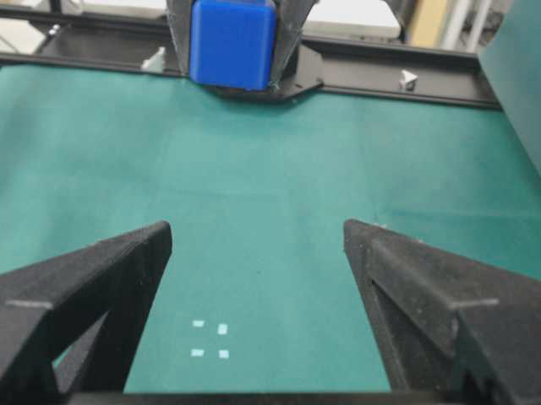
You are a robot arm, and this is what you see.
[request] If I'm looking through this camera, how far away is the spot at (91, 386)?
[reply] 11.5 cm.
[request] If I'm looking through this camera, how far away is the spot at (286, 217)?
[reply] 55.6 cm.
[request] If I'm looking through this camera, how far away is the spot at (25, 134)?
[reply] 58.6 cm.
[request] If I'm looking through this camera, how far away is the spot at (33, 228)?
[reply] 48.2 cm.
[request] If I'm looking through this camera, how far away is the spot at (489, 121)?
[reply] 74.3 cm.
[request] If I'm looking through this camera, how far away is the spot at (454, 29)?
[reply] 189.7 cm.
